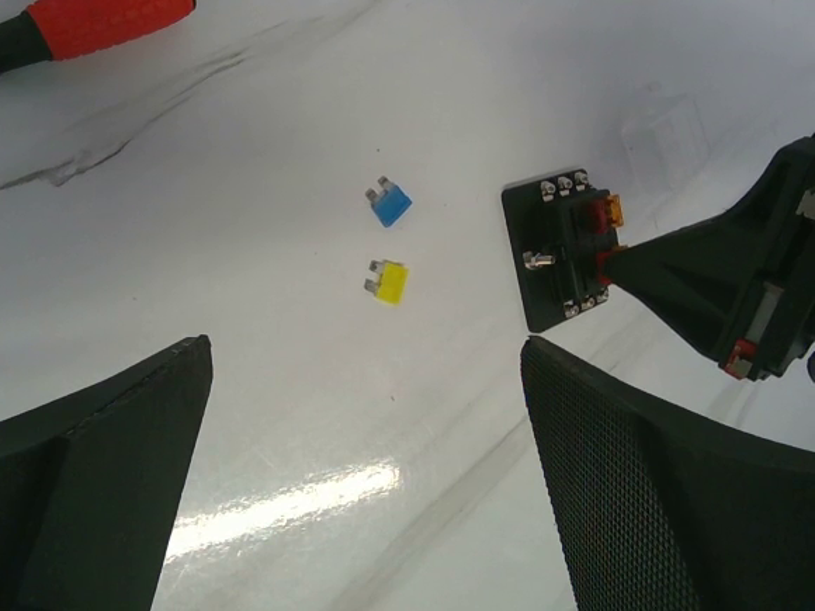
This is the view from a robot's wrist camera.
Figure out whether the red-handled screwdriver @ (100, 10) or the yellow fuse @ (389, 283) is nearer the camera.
the red-handled screwdriver
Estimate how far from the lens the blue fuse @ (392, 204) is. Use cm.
27.0 cm
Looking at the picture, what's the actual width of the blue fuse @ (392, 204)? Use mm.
19 mm
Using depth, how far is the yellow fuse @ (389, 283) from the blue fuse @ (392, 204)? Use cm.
3.9 cm
